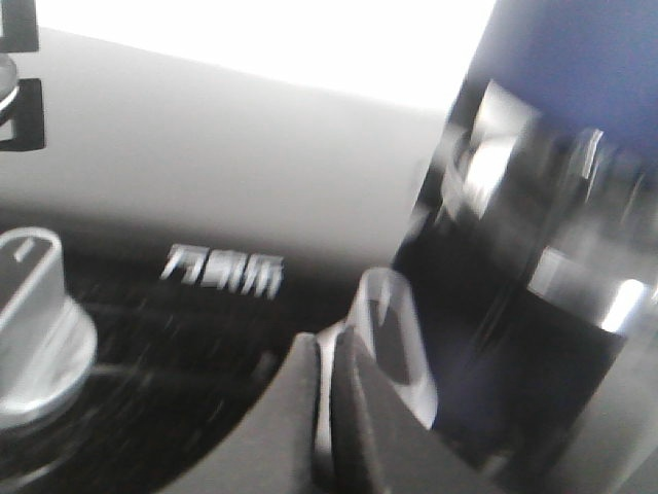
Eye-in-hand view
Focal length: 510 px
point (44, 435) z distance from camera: 14 cm
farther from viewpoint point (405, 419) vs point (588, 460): point (588, 460)
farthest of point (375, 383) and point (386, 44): point (386, 44)
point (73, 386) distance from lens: 16 cm
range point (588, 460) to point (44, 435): 19 cm
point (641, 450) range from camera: 21 cm
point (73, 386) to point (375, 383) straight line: 11 cm
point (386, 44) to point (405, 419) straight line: 52 cm
